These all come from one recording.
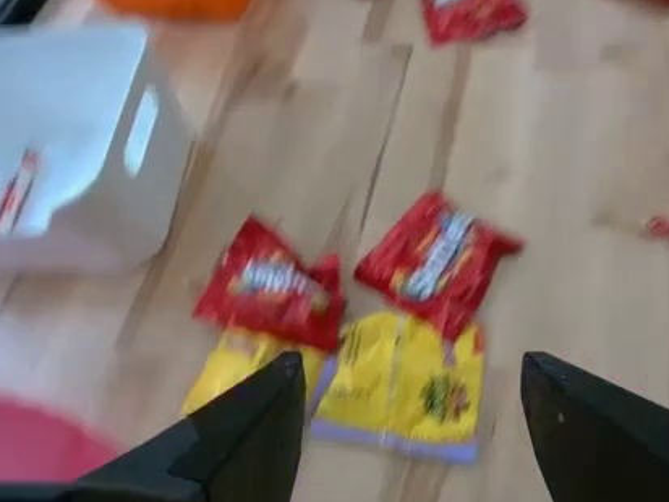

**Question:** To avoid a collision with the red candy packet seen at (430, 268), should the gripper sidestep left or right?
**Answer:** left

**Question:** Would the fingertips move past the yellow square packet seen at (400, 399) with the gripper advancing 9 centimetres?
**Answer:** no

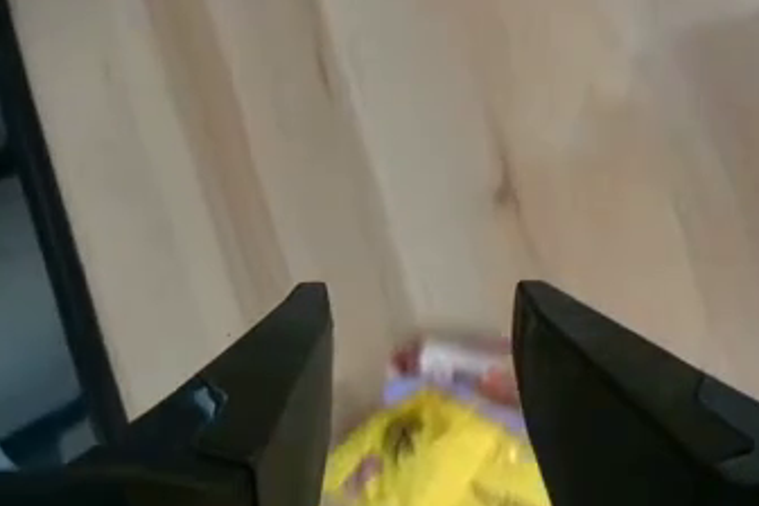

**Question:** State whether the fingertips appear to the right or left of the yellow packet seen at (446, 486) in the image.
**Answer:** left

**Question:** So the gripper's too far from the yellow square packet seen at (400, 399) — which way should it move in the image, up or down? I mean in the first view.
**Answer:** down

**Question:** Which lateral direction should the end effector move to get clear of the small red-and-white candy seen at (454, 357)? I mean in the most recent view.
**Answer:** left

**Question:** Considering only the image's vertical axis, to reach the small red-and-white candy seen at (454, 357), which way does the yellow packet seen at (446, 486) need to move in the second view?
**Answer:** up

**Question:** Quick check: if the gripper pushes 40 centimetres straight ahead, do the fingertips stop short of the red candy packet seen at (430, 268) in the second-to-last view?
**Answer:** no

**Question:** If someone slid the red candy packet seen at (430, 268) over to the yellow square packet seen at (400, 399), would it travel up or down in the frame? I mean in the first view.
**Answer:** down

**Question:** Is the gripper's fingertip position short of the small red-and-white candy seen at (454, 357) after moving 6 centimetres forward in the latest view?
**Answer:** yes

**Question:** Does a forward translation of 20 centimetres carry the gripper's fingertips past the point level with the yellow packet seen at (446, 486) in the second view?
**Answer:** yes

